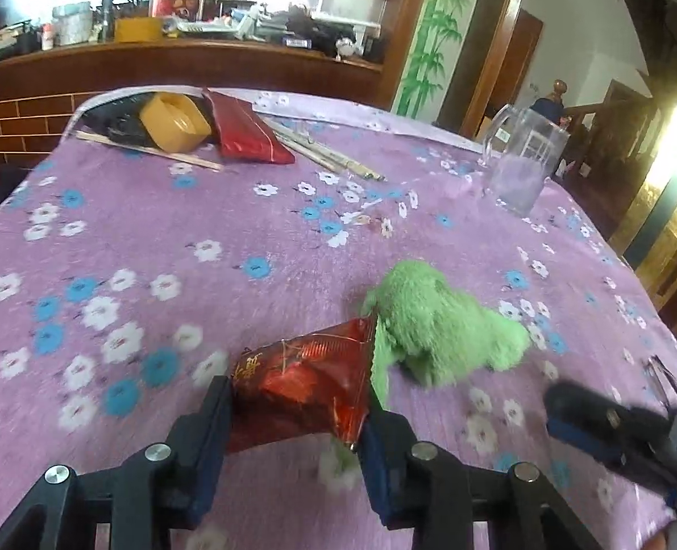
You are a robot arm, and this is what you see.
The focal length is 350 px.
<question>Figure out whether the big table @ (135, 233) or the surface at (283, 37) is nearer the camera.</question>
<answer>big table @ (135, 233)</answer>
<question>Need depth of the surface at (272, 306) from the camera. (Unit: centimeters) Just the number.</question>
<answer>20.8</answer>
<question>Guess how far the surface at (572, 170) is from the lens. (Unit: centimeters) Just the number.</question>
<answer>268.4</answer>
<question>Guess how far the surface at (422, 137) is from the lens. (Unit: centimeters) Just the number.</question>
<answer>57.4</answer>
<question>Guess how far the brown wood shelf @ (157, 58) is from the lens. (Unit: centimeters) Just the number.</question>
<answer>53.7</answer>
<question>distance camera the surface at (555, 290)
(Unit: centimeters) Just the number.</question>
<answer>33.8</answer>
